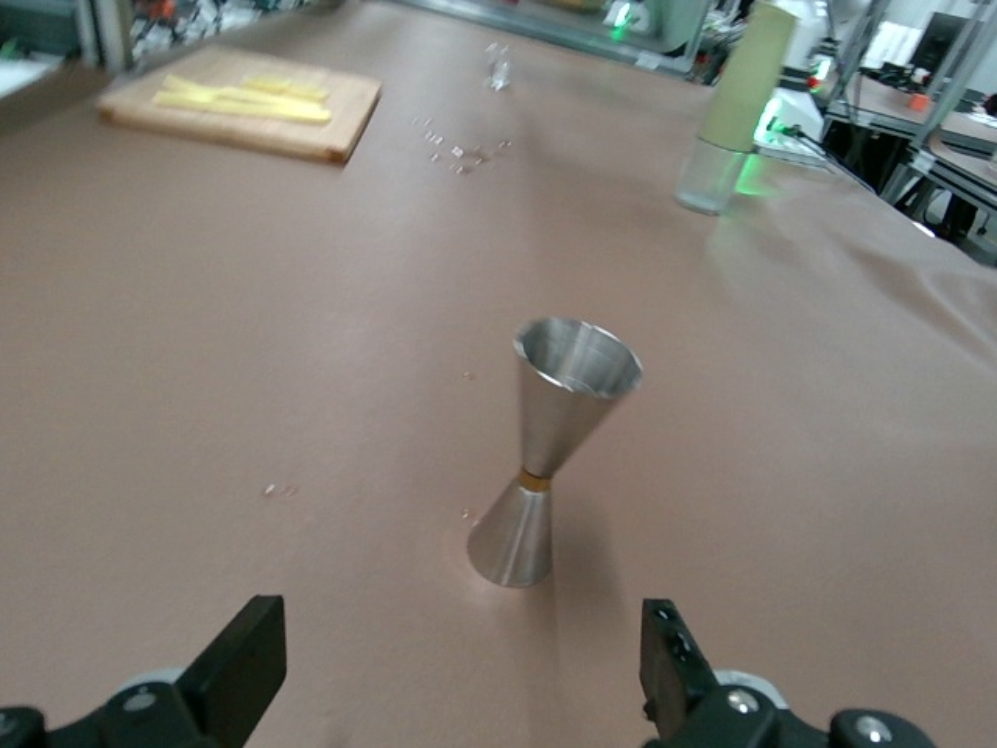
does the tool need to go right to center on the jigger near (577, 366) yes
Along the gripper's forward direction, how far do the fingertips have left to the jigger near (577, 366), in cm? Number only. 7.3
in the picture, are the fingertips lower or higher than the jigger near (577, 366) lower
